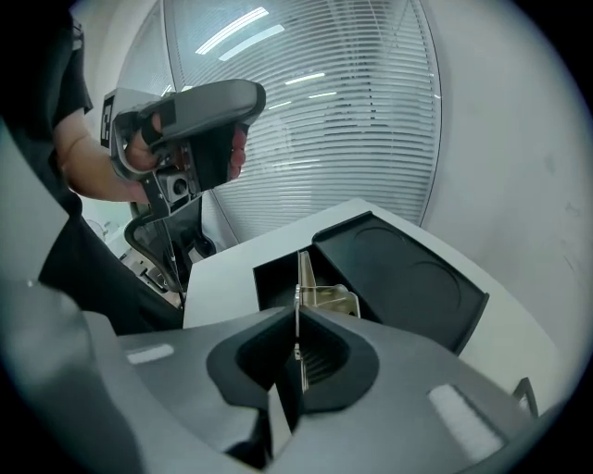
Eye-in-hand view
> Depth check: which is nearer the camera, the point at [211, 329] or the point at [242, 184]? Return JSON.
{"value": "point at [211, 329]"}
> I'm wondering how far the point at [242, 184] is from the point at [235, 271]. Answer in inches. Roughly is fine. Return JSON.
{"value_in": 21}
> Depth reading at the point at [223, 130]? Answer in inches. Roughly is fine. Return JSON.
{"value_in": 4}
